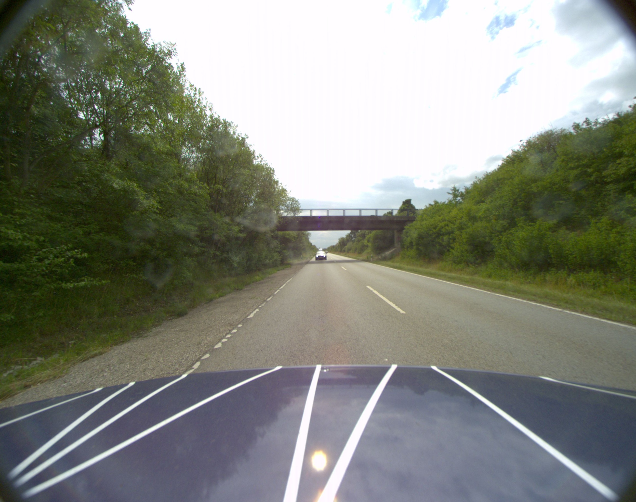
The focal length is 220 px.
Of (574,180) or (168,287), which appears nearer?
(168,287)

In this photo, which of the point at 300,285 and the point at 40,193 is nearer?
the point at 40,193

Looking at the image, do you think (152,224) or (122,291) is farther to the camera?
(122,291)

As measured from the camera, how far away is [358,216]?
32813 mm

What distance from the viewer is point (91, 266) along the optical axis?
655cm

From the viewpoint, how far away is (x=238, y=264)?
15.2 metres

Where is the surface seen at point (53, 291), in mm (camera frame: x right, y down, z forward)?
(-6371, 920, 5363)

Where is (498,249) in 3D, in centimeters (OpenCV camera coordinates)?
(956, -19, 1190)

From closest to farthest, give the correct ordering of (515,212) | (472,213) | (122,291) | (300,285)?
(122,291), (300,285), (515,212), (472,213)

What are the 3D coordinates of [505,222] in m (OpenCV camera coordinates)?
(11.76, -1.95, 14.07)

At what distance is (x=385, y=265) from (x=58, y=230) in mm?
21710

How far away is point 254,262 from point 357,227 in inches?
813

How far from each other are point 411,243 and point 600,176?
641 inches

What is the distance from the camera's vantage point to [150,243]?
9.12 m

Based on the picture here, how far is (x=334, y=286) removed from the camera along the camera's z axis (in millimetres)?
10162

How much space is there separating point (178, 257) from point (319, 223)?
79.5ft

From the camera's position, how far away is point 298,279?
13.3 metres

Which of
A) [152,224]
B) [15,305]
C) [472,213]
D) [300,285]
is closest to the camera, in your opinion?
[15,305]

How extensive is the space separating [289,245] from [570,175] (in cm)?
3717

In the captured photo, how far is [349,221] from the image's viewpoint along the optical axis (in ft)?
109

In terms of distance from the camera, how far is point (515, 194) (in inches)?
572

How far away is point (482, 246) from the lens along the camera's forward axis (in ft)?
46.8

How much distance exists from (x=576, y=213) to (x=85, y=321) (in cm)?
1912
